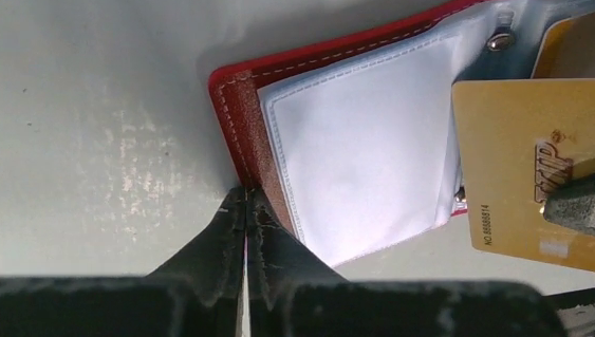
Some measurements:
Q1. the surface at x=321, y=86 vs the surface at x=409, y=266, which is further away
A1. the surface at x=409, y=266

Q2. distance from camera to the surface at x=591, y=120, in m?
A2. 0.13 m

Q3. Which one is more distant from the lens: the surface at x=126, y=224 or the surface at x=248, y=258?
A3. the surface at x=126, y=224

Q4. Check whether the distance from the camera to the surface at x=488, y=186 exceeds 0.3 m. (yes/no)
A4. no

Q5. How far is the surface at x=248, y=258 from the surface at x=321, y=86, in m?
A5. 0.05 m

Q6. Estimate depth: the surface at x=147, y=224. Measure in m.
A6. 0.15 m

